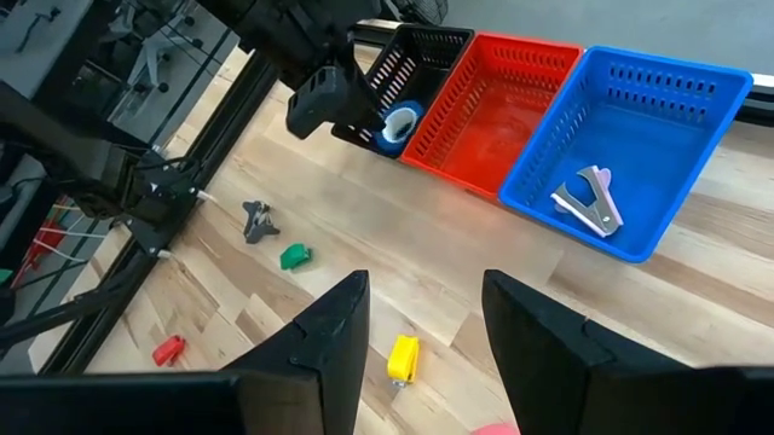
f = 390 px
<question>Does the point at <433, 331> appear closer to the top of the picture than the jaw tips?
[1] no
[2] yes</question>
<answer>1</answer>
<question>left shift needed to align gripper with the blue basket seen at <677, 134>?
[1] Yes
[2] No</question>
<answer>2</answer>
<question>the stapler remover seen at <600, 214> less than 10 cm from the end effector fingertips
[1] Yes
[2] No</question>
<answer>2</answer>
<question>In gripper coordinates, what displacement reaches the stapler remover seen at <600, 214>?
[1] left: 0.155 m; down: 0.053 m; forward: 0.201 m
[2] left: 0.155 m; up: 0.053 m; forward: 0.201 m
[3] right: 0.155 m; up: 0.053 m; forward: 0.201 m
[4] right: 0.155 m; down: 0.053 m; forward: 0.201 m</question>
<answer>4</answer>
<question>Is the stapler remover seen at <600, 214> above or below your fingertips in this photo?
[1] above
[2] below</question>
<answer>1</answer>
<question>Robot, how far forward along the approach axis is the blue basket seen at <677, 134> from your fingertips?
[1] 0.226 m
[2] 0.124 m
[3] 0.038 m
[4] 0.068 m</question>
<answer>1</answer>
